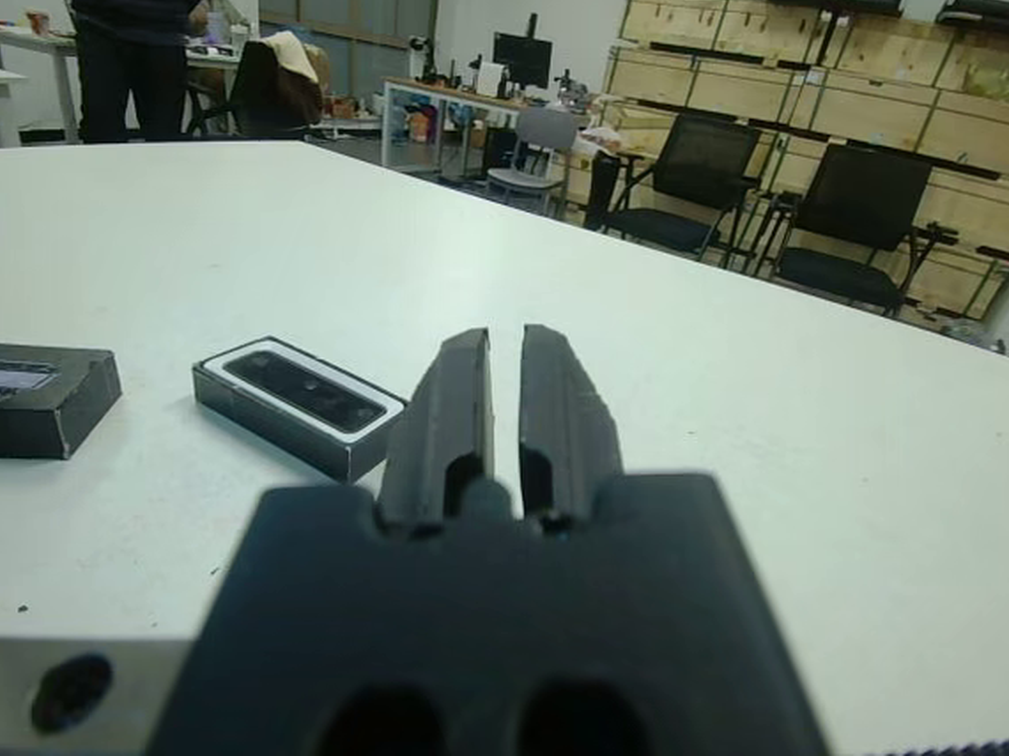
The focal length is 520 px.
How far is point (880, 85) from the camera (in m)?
2.285
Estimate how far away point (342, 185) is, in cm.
72.4
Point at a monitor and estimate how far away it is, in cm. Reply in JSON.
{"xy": [526, 55], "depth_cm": 385.0}
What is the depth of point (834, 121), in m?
2.419
